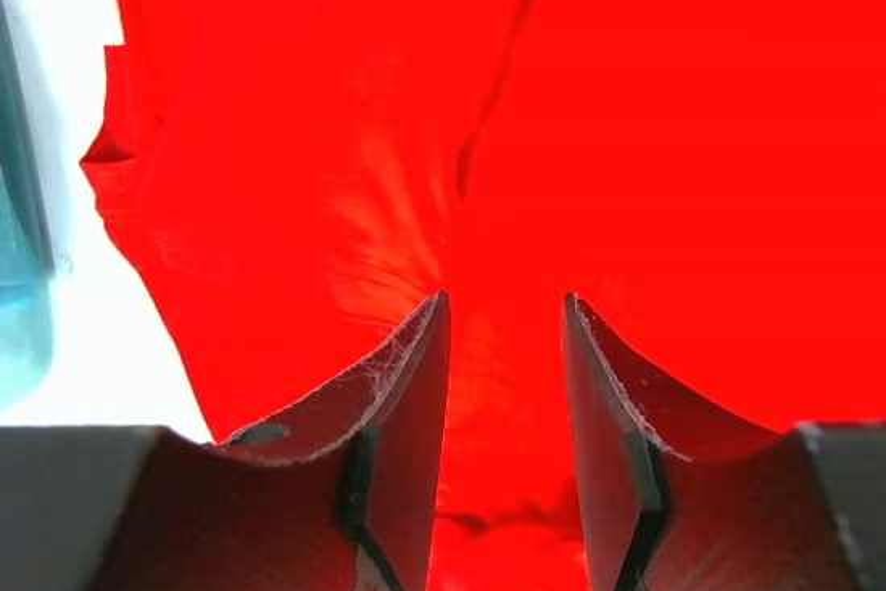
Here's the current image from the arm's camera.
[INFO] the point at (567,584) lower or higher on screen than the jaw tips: lower
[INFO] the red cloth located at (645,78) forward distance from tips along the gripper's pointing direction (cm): 6.2
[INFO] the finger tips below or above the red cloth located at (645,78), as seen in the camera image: below
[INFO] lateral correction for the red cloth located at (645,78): right
